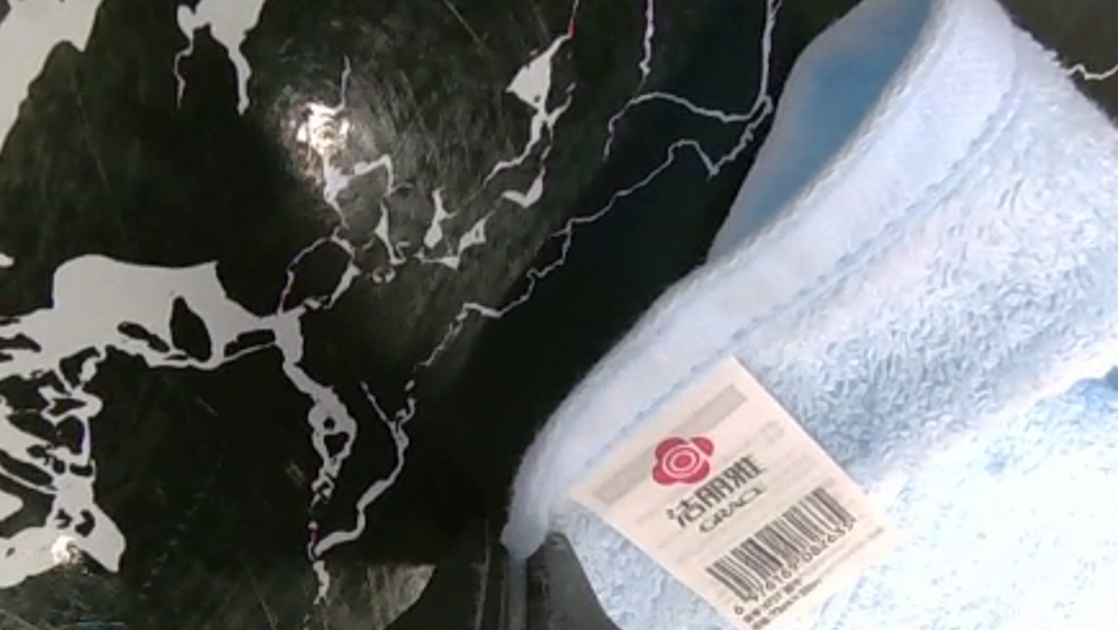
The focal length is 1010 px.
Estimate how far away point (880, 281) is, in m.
0.133
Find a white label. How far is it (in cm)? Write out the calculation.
Pixel: (720, 487)
Opposite edges: (673, 574), (812, 440)
Apparent size = sqrt((812 - 673)**2 + (574 - 440)**2) = 193 px
True size ~ 2.9 cm
Distance = focal length * true size / apparent size = 1010 * 2.9 / 193 = 15.2 cm
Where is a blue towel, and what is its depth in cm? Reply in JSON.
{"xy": [954, 273], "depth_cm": 13.5}
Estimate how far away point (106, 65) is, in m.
0.107
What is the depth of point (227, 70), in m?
0.111
